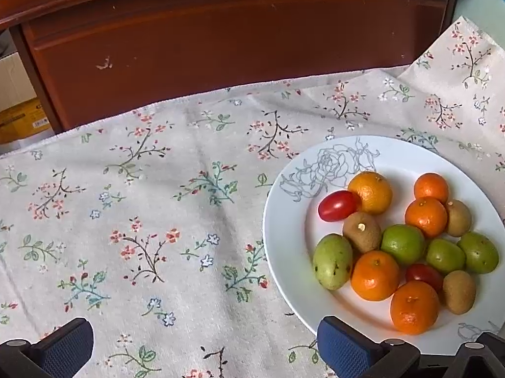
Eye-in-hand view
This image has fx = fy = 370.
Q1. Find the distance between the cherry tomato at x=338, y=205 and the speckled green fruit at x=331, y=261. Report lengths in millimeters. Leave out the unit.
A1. 48

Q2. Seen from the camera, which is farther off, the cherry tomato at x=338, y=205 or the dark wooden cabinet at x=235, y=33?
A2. dark wooden cabinet

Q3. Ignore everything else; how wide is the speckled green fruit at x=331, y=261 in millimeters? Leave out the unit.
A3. 26

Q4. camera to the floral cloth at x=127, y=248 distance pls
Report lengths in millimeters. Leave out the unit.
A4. 265

